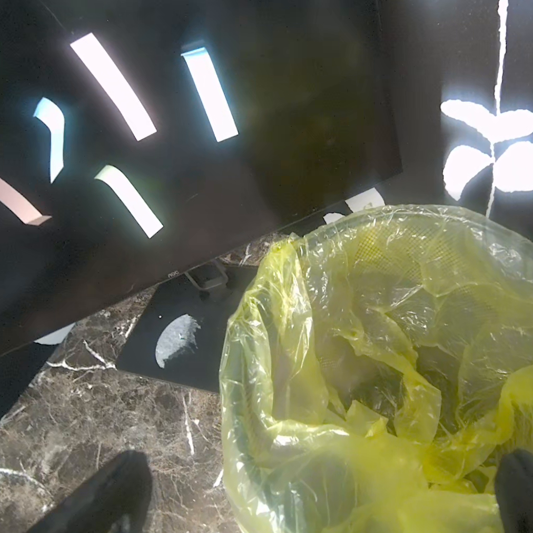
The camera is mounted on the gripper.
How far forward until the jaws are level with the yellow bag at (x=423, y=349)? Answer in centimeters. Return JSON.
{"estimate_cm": 26.4}
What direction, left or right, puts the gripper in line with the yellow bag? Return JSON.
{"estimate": "right"}
